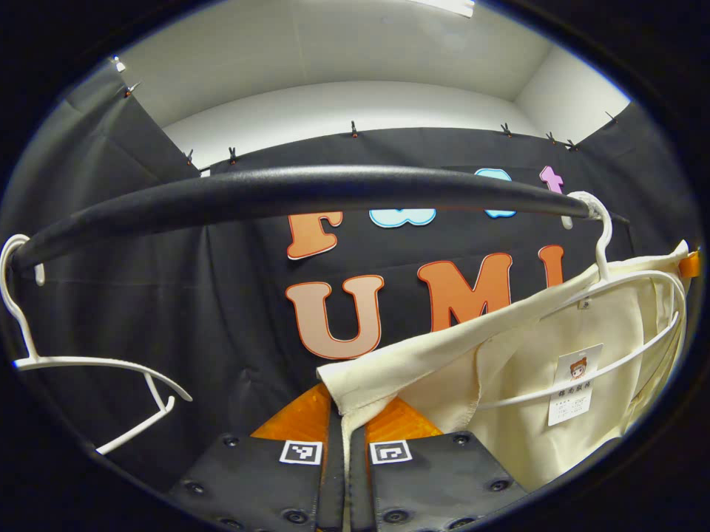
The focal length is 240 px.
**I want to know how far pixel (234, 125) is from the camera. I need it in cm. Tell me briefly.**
From where the picture was taken, pixel (234, 125) is about 100.2 centimetres away.

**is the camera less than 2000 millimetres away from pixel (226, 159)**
Yes.

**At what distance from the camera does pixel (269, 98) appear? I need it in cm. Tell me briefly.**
The camera sees pixel (269, 98) at a depth of 111.0 centimetres.

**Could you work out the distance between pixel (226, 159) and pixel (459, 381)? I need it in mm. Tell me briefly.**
The distance from pixel (226, 159) to pixel (459, 381) is 1280 millimetres.

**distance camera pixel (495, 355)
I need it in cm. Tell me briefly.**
Measured from the camera, pixel (495, 355) is 13.8 centimetres away.

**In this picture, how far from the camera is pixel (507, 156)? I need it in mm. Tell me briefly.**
Pixel (507, 156) sits 846 millimetres from the camera.

